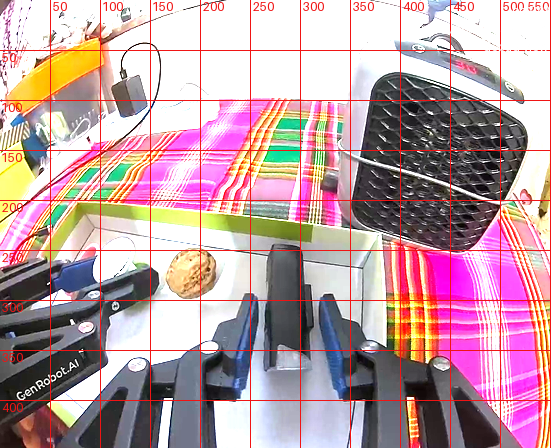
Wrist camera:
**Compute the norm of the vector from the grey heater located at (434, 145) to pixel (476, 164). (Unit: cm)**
2.7 centimeters

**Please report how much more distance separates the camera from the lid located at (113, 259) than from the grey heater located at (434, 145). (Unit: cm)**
2.5 centimeters

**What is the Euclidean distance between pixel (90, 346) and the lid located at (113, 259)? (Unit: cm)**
7.3 centimeters

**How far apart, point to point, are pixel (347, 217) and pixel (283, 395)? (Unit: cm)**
11.8 centimeters

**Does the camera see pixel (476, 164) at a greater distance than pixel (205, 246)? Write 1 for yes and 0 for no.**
0

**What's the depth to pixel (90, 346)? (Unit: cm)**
6.1 centimeters

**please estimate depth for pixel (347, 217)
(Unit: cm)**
16.0 centimeters

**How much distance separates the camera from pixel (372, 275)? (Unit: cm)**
12.2 centimeters

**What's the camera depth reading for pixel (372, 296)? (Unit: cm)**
11.4 centimeters

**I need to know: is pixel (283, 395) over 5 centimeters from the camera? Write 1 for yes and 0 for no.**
1

